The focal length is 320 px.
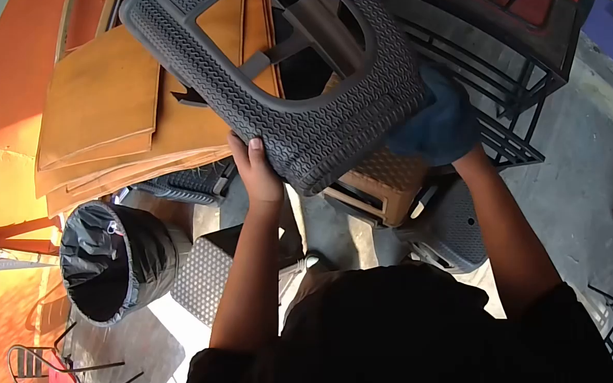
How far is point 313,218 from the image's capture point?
5.419ft

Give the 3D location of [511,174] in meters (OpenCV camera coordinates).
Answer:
(1.096, -0.127, 1.449)

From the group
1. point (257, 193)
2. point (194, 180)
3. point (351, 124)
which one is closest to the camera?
point (351, 124)

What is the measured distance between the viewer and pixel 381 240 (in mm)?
1670

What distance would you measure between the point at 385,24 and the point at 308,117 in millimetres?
182

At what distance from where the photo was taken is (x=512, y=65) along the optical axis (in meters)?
1.400

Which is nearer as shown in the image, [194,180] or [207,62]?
[207,62]

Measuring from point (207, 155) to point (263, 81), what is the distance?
0.801 ft

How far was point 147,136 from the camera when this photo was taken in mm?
725

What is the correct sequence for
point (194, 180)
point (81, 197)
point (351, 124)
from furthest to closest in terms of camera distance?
1. point (194, 180)
2. point (81, 197)
3. point (351, 124)

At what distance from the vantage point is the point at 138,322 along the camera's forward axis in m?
1.732

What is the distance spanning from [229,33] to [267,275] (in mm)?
634

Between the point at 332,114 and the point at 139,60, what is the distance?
637 mm

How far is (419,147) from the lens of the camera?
44.9 cm

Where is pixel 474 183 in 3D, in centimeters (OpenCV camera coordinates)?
(23.7, -1.7, 40.8)

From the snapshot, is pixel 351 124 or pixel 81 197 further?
pixel 81 197

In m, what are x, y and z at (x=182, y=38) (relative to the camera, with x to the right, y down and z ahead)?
(-0.189, -0.238, 0.417)

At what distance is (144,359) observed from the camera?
171.4 cm

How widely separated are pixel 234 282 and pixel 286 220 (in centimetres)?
124.8

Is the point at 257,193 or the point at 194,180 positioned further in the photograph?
the point at 194,180

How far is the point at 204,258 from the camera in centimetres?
107.8

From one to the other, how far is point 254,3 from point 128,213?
96.6 centimetres

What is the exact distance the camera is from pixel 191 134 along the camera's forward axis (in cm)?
77.3
